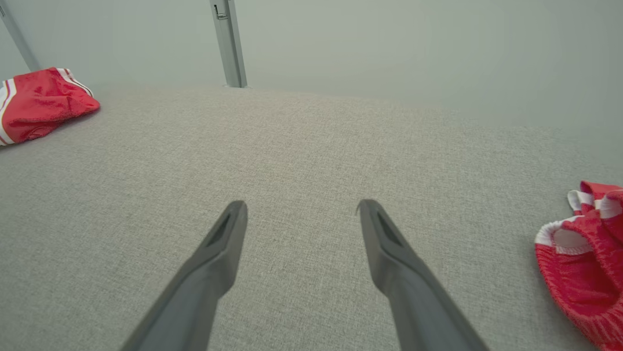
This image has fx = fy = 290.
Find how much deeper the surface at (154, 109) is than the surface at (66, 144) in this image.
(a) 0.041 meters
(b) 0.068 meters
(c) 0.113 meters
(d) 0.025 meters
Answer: b
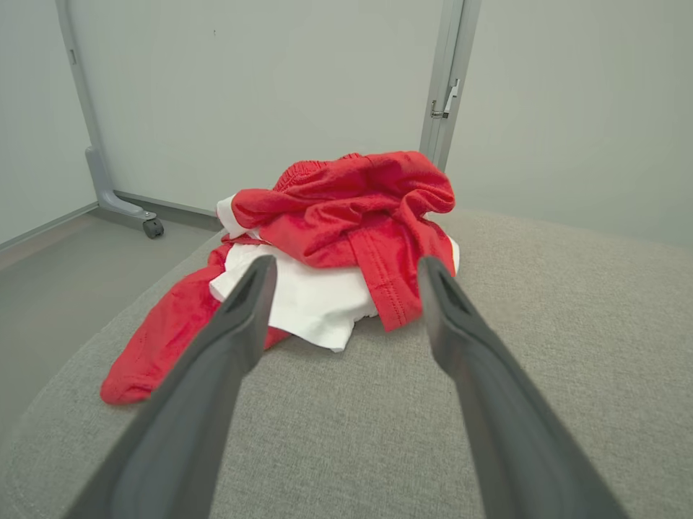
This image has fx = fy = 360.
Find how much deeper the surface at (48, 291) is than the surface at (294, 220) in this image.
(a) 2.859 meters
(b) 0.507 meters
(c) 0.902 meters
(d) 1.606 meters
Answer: b
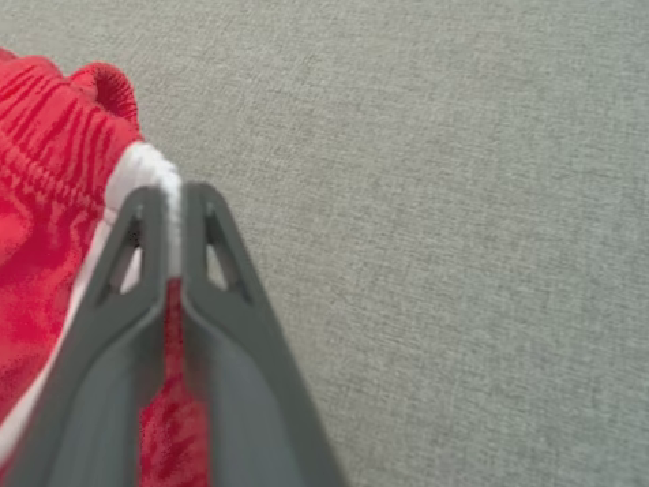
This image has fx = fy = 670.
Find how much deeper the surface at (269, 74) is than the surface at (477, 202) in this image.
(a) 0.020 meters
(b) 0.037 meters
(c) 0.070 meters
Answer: b
